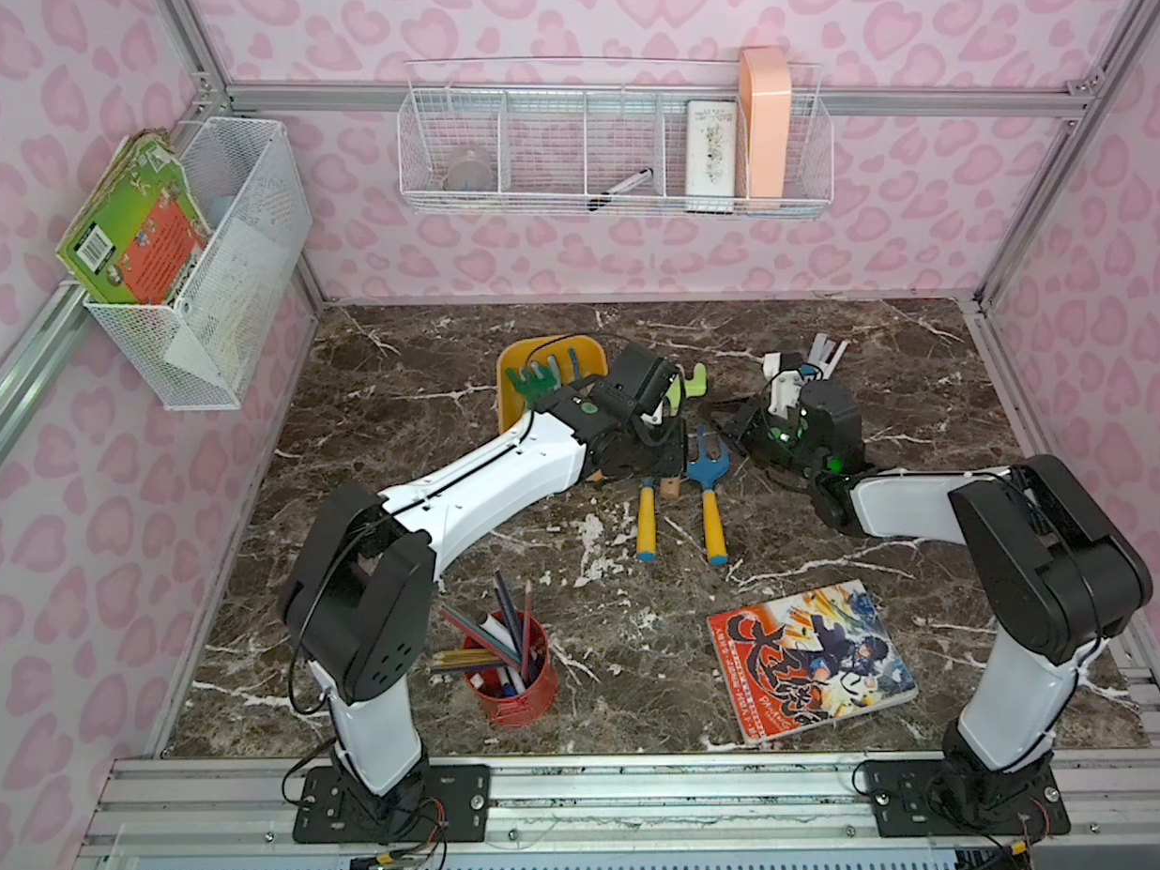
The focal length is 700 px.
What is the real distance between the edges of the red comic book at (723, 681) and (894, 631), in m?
0.220
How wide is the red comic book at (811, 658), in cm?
13.9
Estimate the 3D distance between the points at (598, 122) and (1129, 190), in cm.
72.6
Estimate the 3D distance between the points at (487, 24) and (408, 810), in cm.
90.0
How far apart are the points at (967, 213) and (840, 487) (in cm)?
64.8
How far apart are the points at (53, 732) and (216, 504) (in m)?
0.333
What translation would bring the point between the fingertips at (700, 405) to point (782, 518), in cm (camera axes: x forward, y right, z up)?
2.9, 11.6, -15.7
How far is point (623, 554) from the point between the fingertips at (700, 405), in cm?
22.2
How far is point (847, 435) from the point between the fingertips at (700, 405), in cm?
23.0
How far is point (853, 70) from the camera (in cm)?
97.0
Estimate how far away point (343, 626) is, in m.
0.479
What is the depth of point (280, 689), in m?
0.833
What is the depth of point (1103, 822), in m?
0.744
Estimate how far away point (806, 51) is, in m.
0.952
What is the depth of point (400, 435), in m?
1.065
